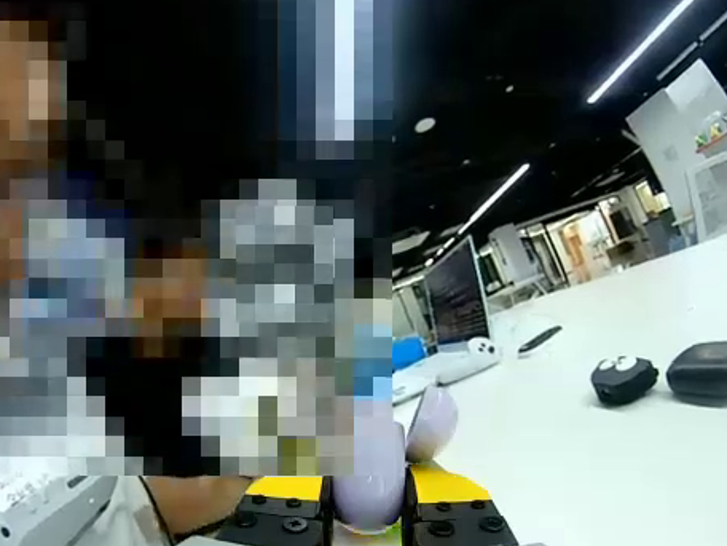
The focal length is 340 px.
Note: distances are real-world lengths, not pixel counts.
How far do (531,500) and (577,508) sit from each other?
0.037m

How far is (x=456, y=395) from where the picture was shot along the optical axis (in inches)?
19.87

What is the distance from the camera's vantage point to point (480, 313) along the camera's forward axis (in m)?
0.682

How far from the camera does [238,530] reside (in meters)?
0.056

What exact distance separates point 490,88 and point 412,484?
3440mm

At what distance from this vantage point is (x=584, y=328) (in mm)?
522

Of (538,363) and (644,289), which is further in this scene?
(644,289)

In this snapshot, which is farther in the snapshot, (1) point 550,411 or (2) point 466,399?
(2) point 466,399

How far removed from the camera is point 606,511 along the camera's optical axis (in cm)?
11.0

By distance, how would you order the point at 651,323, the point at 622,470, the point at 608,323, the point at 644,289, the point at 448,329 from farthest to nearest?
the point at 448,329 → the point at 644,289 → the point at 608,323 → the point at 651,323 → the point at 622,470

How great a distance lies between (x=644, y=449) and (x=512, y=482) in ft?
0.331

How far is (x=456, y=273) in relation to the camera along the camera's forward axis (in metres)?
0.799

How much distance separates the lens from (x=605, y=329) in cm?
44.4

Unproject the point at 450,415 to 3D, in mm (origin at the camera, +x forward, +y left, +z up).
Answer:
(97, -27, -45)

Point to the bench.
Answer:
(705, 510)

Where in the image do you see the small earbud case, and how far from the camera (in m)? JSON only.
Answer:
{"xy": [373, 481], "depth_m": 0.082}

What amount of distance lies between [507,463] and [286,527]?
0.232 m

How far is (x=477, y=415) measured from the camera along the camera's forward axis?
0.366m

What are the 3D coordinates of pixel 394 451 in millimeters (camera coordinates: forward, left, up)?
(90, -9, -52)
